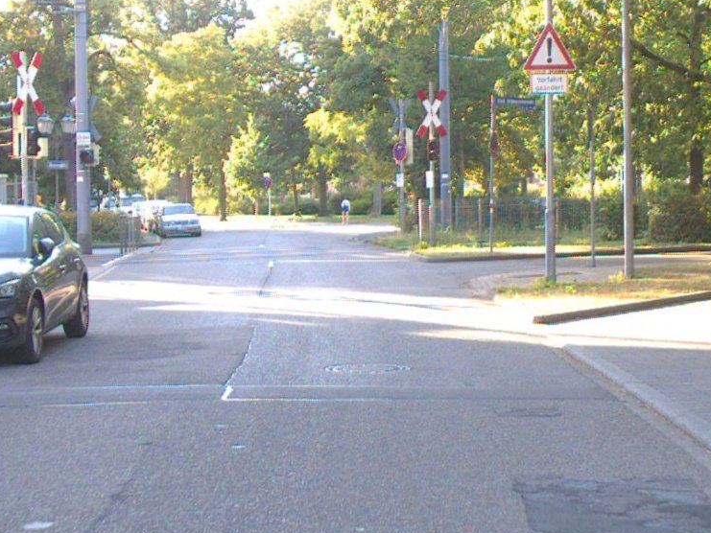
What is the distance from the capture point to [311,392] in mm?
12188

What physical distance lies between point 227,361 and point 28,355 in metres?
1.92

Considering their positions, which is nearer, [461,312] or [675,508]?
[675,508]

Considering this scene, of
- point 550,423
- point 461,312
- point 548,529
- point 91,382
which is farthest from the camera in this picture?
point 461,312

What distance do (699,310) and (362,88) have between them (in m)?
38.6

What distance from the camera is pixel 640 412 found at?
11114mm

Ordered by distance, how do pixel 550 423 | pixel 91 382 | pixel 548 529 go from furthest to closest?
1. pixel 91 382
2. pixel 550 423
3. pixel 548 529

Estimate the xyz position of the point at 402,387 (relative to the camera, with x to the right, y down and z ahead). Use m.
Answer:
(0.38, 0.92, 12.36)

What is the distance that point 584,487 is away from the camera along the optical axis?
8232mm

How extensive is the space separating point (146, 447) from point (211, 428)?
2.46ft

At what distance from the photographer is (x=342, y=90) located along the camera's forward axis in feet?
188

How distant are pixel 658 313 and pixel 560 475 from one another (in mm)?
10953

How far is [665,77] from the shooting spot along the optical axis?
43446mm

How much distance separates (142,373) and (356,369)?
1.89 meters

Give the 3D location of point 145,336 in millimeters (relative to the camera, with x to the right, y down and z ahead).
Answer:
(-2357, 752, 17583)

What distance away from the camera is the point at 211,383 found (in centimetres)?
1285

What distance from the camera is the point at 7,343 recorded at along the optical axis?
14432 millimetres

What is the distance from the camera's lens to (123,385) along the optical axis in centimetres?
1283

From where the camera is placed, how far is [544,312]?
1894 cm

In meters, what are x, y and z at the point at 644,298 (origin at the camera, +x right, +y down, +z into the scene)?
(3.86, 0.42, 20.60)

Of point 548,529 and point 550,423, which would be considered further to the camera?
point 550,423

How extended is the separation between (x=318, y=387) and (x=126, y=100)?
53400 mm
